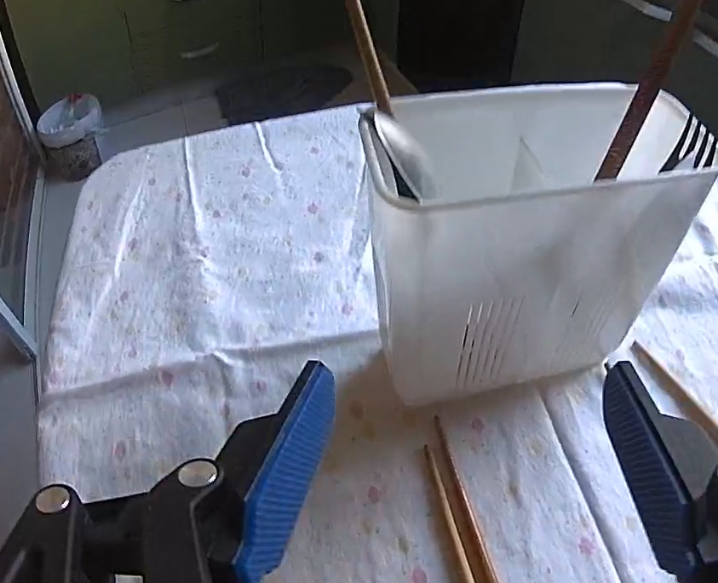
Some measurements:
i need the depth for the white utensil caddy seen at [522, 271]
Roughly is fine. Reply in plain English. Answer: The z-distance from the camera to the white utensil caddy seen at [522, 271] is 20 cm.
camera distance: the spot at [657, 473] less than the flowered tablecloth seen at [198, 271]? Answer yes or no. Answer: yes
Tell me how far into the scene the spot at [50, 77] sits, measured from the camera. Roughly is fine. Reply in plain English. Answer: The distance from the camera to the spot at [50, 77] is 147 cm.
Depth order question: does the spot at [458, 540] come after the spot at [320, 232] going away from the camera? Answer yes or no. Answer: no
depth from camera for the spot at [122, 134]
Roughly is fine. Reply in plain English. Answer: As far as I can tell, the spot at [122, 134] is 169 cm from the camera.
